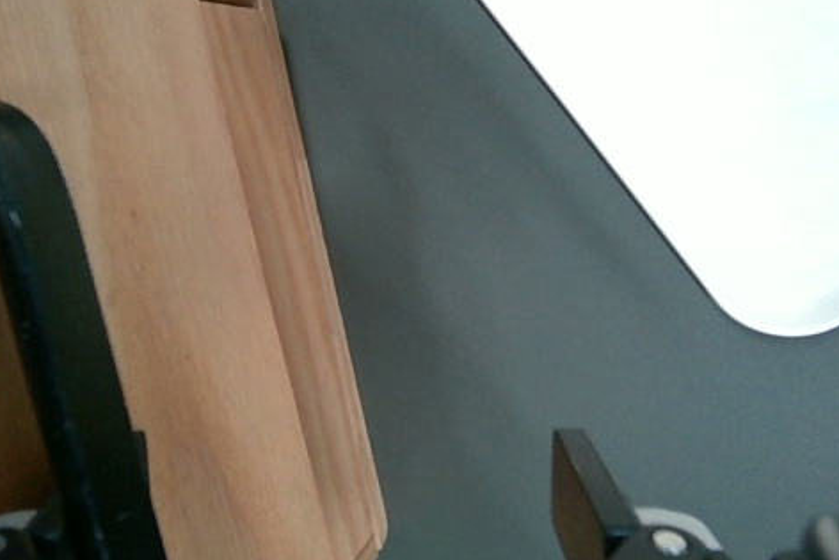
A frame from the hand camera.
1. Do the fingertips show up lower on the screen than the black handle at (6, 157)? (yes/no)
yes
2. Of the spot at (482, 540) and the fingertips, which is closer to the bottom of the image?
the spot at (482, 540)
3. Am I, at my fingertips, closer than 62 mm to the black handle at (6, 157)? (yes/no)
no
